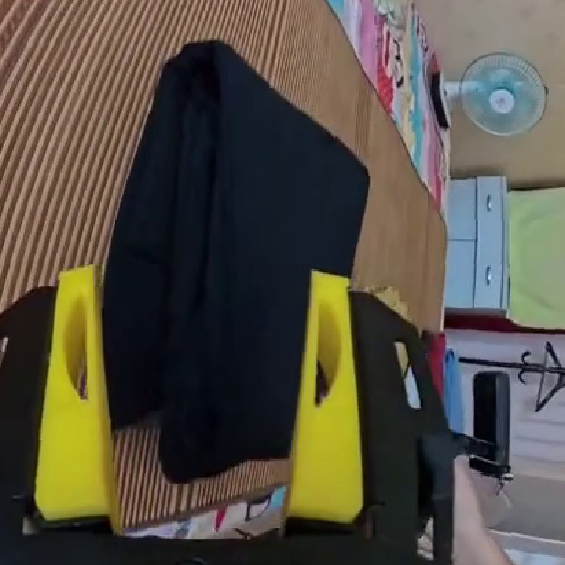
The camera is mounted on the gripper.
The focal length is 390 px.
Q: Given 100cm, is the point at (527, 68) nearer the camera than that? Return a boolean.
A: false
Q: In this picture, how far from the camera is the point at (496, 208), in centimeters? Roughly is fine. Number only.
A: 263
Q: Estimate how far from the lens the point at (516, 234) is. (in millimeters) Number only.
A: 2675
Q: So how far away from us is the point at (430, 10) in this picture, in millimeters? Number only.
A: 1441
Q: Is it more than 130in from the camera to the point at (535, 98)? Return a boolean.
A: false
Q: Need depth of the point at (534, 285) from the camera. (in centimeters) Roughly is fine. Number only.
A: 257
